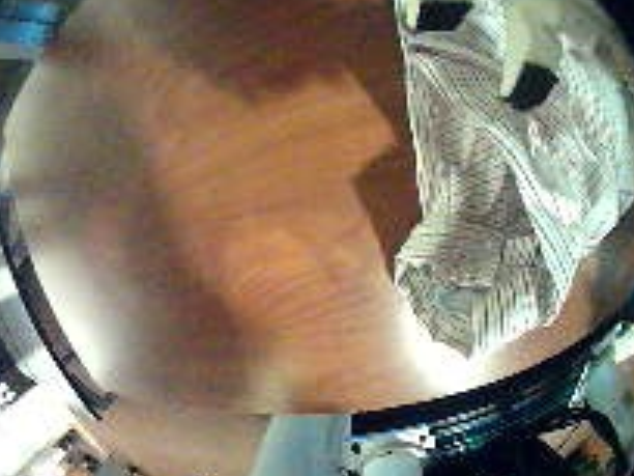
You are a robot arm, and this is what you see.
- camera range to pixel (486, 222): 13.5 cm.
- pixel (76, 222) distance to camera: 18.6 cm.
- pixel (439, 191) camera depth: 14.3 cm.
- line length pixel (163, 244) to pixel (256, 424): 175.2 cm.
